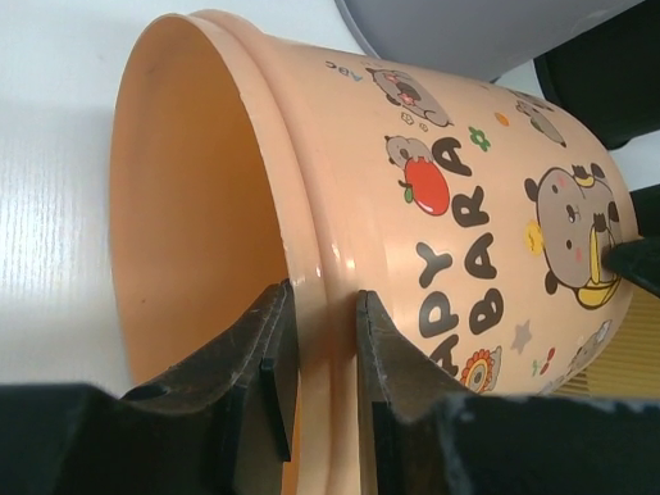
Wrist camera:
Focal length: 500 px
Please tell me the depth of the spot at column 433, row 45 as seen from the camera. Reply in plain English.
Answer: I'd say 0.416m.
Need to know if the spot at column 436, row 213 is further from the camera than the spot at column 96, row 91. (yes/no)
Answer: no
Is the spot at column 33, row 285 less than 0.2m from the camera? (yes/no)
Answer: no
Depth to the spot at column 582, row 105, please. Reply in plain English.
Answer: 0.572m.
Do you think the spot at column 16, row 140 or the spot at column 460, row 169 is closer to the camera? Reply in plain English.
Answer: The spot at column 460, row 169 is nearer the lens.
Any idea how far the spot at column 436, row 213 is from the spot at column 582, row 105? Reply in plain English.
Answer: The distance is about 0.498m.
